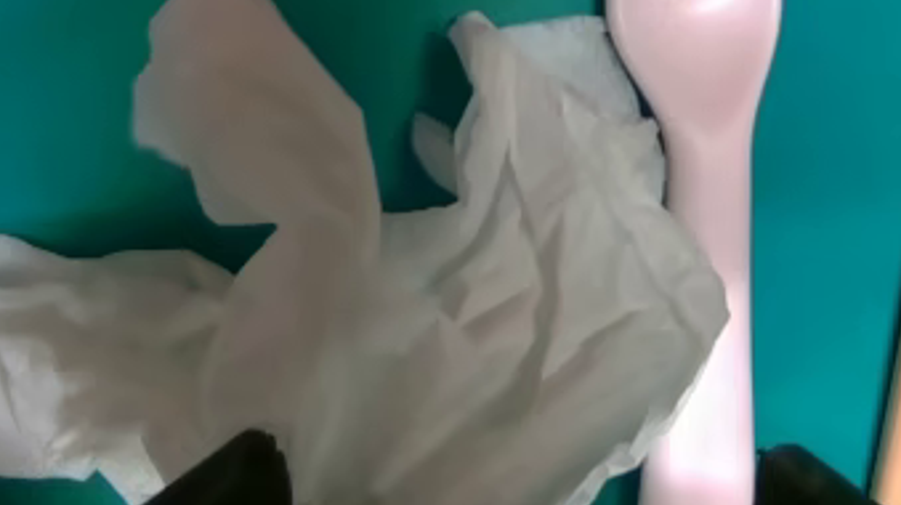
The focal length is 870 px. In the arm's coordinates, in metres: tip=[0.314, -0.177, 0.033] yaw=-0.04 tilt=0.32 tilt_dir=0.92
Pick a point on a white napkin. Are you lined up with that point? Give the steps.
White napkin: at (458, 346)
Where the gripper would land: (514, 479)
Offset right in the image ≈ -0.006 m
Offset up in the image ≈ 0.014 m
Image right, in the arm's axes = (cos(yaw), sin(yaw)) = (cos(-0.04), sin(-0.04)) = (0.999, -0.040)
Image up, in the arm's axes = (-sin(yaw), cos(yaw)) = (0.040, 0.999)
Move = offset right × image right + offset up × image up = -0.006 × (0.999, -0.040) + 0.014 × (0.040, 0.999) = (-0.005, 0.014) m
New position = tip + move = (0.314, -0.177) + (-0.005, 0.014) = (0.309, -0.163) m
Length of the move = √((-0.005)² + 0.014²) = 0.015 m
Lined up (within 0.02 m)? 0.015 < 0.02, so yes
